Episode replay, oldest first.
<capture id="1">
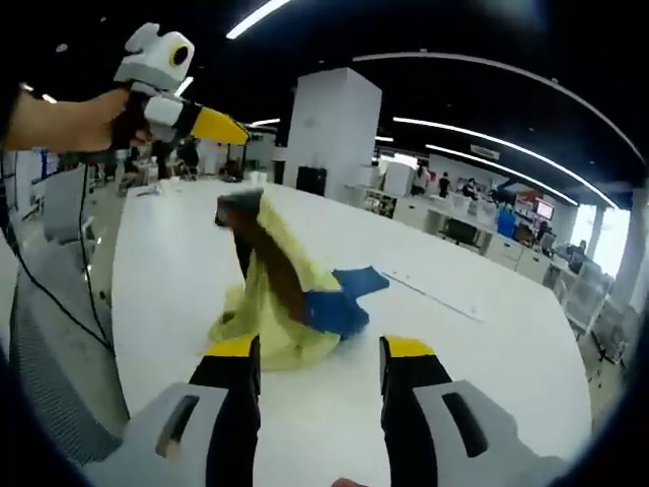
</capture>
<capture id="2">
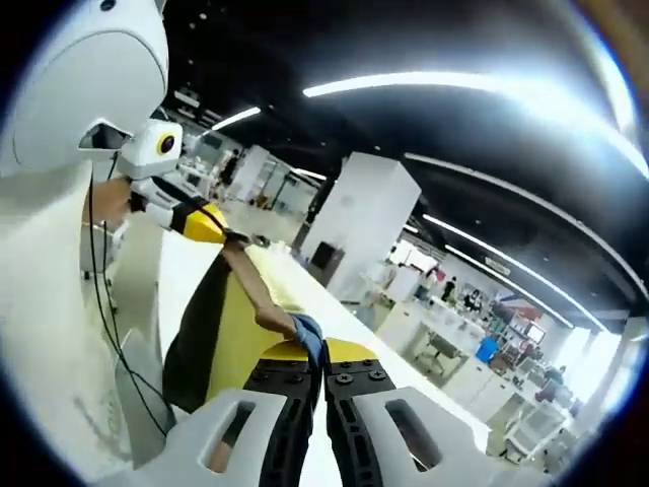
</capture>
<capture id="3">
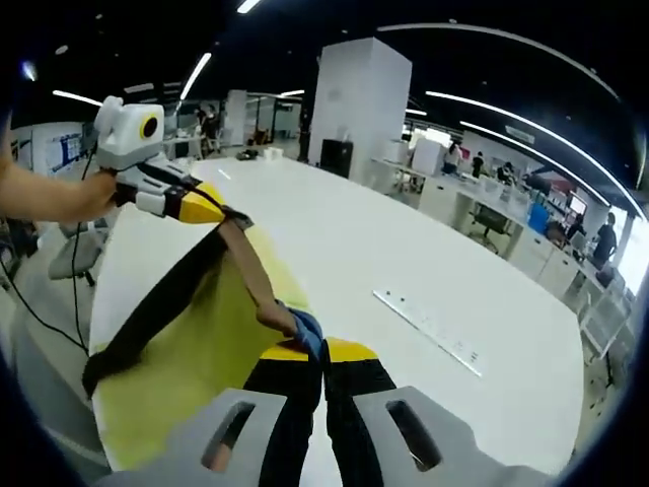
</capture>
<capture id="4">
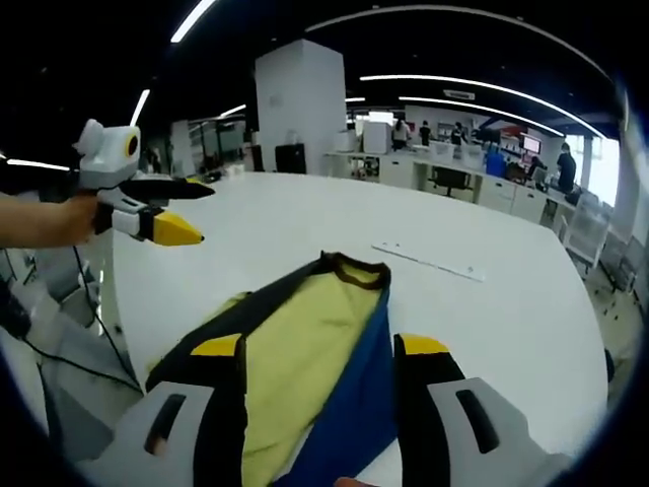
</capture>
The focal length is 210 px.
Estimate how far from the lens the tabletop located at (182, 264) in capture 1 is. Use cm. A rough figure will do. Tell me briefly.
I'd say 40cm.
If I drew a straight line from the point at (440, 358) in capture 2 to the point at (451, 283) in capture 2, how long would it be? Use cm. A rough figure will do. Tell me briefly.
Around 386cm.
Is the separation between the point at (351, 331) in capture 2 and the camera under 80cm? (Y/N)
N.
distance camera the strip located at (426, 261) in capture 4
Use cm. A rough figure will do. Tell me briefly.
Its depth is about 46cm.
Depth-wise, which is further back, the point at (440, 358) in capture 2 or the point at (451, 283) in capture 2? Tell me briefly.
The point at (451, 283) in capture 2 is the more distant one.
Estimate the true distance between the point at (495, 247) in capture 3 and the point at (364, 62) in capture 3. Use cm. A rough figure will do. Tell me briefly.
Around 304cm, point to point.
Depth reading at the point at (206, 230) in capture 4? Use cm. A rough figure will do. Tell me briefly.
Roughly 68cm.
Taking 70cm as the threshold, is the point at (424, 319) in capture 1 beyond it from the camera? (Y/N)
N.
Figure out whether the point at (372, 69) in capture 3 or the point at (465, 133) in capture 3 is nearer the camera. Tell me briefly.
That would be the point at (372, 69) in capture 3.
